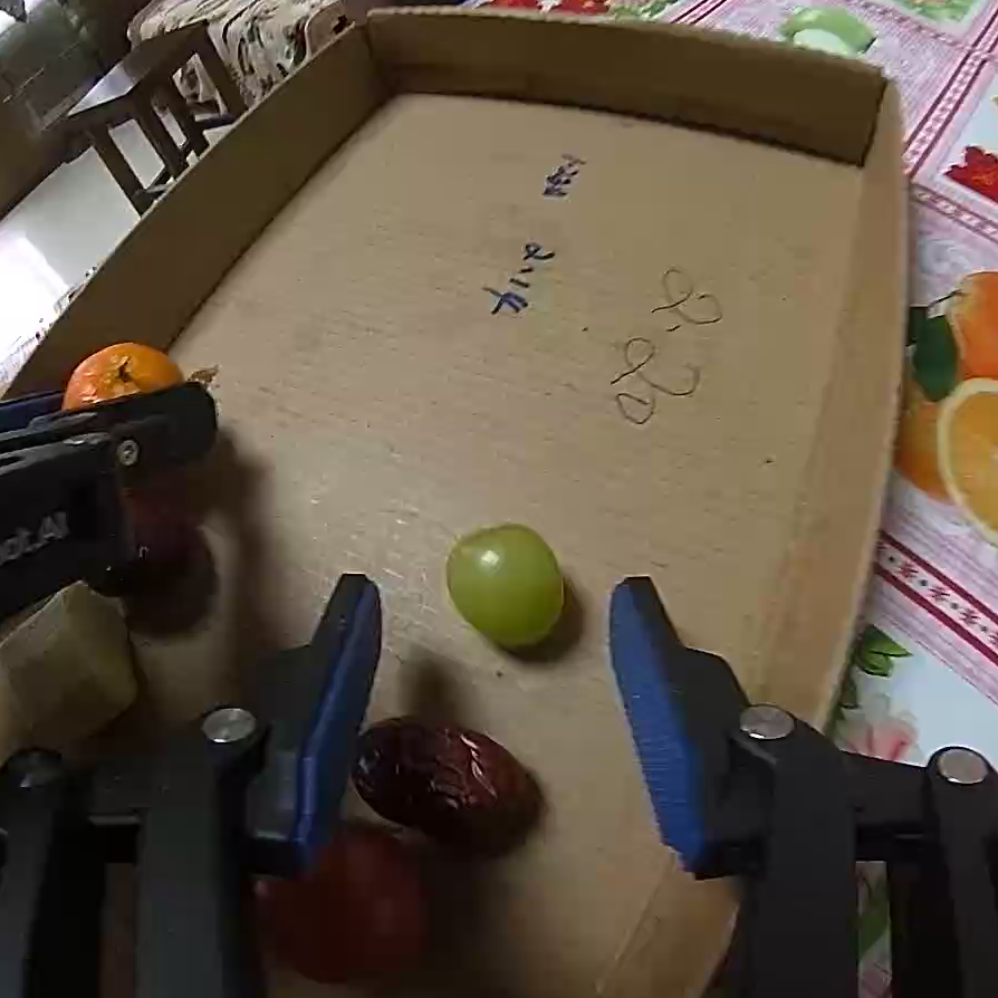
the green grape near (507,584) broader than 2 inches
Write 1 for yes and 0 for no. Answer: 0
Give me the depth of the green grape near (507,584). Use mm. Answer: 126 millimetres.
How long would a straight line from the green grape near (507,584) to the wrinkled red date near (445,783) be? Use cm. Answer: 3.9 centimetres.
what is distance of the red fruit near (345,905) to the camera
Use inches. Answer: 3.6 inches.
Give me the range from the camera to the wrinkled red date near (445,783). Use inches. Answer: 4.3 inches.
